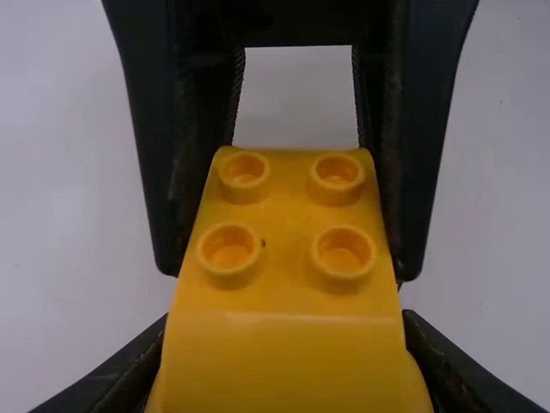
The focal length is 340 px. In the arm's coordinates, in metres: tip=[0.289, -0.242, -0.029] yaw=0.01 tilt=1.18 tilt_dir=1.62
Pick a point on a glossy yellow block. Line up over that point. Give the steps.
Glossy yellow block: at (285, 323)
Spot straight below the gripper: (284, 331)
Error right in the picture ≈ 0.004 m
Error up in the picture ≈ -0.015 m (measured in the arm's xy plane; from this camera angle, the point appears above the landing spot)
Picture right, in the arm's axes = (cos(yaw), sin(yaw)) = (cos(0.01), sin(0.01)) = (1.000, 0.010)
Picture up, in the arm's axes = (-sin(yaw), cos(yaw)) = (-0.010, 1.000)
Move = error right × picture right + error up × picture up = 0.004 × (1.000, 0.010) + (-0.015) × (-0.010, 1.000) = (0.004, -0.015) m
Goal = tip + move = (0.289, -0.242) + (0.004, -0.015) = (0.293, -0.257) m
Length of the move = √(0.004² + (-0.015)²) = 0.016 m
Lined up before the move (within 0.02 m)? 0.016 < 0.02, so yes
